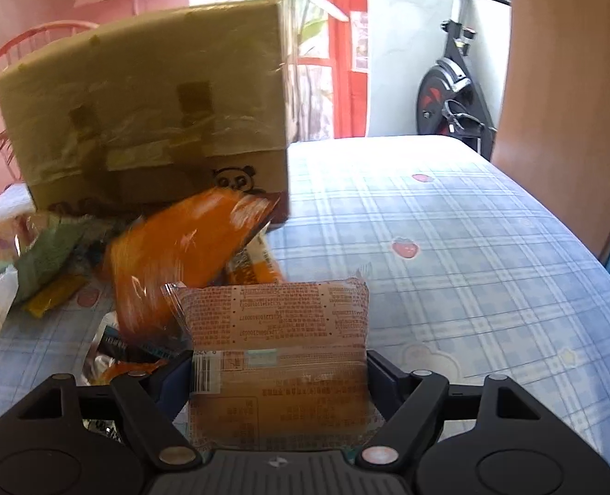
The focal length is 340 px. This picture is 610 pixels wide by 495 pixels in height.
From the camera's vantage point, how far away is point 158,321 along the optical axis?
17.3 cm

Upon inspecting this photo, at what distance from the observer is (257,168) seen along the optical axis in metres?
0.31

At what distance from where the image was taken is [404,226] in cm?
33.9

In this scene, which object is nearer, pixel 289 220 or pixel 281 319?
pixel 281 319

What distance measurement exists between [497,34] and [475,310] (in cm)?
141.7

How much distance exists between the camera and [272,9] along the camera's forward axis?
0.734 ft

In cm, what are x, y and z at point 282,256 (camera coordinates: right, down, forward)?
(-2.0, 0.8, 30.3)

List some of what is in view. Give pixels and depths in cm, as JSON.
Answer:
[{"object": "exercise bike", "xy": [452, 88], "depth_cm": 115.3}, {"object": "orange-brown wrapped cake packet", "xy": [276, 347], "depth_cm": 12.2}, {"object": "blue checked cloth", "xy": [442, 241], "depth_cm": 31.9}, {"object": "box", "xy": [152, 117], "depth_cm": 26.5}]

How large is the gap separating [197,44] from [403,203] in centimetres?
26.4

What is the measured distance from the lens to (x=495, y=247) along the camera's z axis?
0.31 m

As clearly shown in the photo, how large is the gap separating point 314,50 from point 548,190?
525 millimetres

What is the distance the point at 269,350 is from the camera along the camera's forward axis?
121 mm

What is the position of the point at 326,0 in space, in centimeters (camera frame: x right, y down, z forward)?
(5.7, -52.5, 59.6)

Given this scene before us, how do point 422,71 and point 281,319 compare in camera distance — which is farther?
point 422,71

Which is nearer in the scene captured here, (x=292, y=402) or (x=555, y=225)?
(x=292, y=402)

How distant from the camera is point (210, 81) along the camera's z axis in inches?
9.95

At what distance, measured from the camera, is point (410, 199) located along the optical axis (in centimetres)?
38.3

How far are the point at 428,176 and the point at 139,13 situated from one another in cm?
58.4
